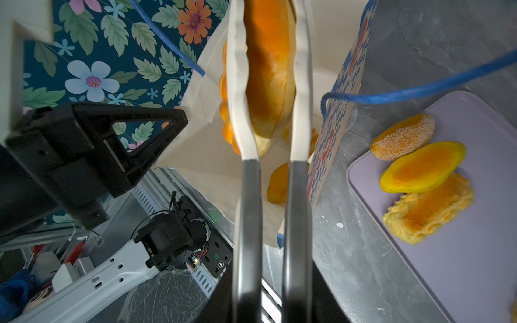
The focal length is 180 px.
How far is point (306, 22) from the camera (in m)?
0.091
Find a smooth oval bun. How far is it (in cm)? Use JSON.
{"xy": [422, 167], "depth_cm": 29.3}
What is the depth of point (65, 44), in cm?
33.3
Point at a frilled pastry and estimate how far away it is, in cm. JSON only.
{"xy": [431, 206], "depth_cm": 29.6}
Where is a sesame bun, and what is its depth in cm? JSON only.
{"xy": [402, 136], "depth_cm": 31.1}
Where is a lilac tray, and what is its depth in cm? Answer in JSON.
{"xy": [475, 266], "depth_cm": 30.1}
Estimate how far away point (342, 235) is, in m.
0.368
